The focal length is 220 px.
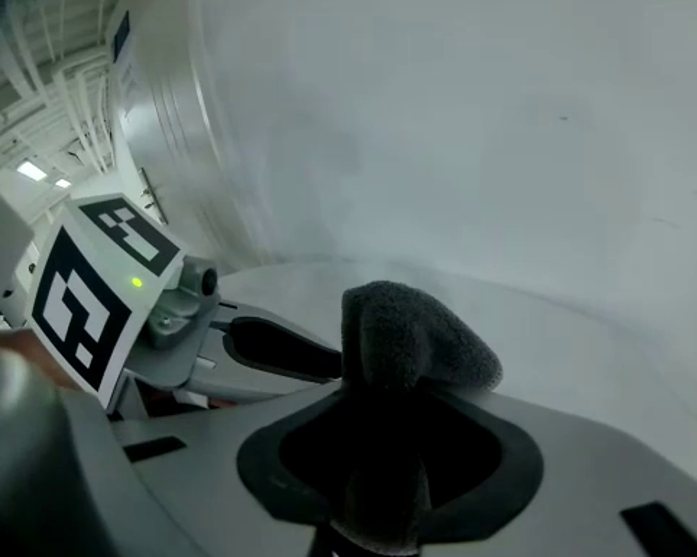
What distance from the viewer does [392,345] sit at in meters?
0.092

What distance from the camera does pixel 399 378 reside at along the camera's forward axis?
86 millimetres

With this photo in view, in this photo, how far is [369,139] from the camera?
29.1cm

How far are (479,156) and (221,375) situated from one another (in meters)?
0.323

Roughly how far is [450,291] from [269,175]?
455 mm

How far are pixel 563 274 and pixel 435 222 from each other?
211mm

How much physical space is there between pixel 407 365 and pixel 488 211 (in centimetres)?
26.4

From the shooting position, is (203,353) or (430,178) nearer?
(203,353)

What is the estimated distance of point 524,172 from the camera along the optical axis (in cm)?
19.2

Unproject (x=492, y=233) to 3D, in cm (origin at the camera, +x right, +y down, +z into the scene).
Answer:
(20.3, -6.4, 26.4)

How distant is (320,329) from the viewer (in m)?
0.356

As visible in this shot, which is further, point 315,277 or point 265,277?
point 265,277

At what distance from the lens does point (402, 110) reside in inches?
9.31

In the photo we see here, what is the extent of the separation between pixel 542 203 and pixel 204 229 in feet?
3.182

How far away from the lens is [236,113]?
40.7 centimetres

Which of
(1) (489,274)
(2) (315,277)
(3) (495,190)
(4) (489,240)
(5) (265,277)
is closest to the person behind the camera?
(3) (495,190)

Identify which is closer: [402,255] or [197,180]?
[402,255]

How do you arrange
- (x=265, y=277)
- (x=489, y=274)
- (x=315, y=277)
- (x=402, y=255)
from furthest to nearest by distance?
(x=265, y=277) > (x=315, y=277) > (x=402, y=255) > (x=489, y=274)

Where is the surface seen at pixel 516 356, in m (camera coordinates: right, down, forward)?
(0.214, 0.106, 0.223)

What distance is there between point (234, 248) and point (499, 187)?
83.3 centimetres

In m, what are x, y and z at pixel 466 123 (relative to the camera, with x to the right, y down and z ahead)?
(0.135, -0.187, 0.201)

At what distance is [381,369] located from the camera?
0.294 feet

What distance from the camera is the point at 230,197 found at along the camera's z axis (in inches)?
24.56
